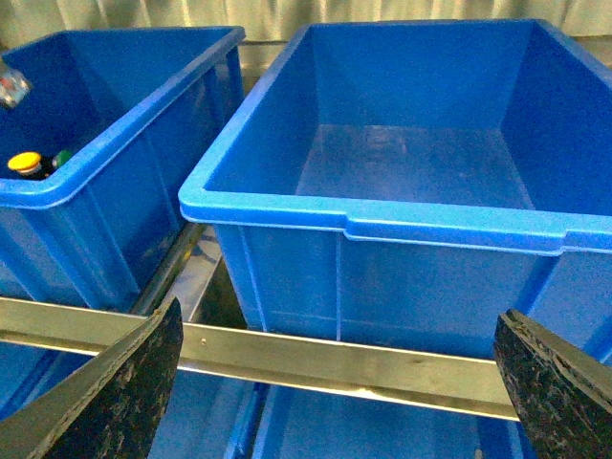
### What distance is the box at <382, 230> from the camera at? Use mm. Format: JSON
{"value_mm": 221}

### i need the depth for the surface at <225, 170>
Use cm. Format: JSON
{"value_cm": 30.1}

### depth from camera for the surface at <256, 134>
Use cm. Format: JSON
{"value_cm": 36.6}

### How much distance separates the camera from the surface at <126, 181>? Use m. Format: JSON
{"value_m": 0.356}

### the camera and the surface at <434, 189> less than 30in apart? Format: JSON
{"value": true}

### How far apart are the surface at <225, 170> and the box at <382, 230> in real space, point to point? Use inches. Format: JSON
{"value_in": 5.6}

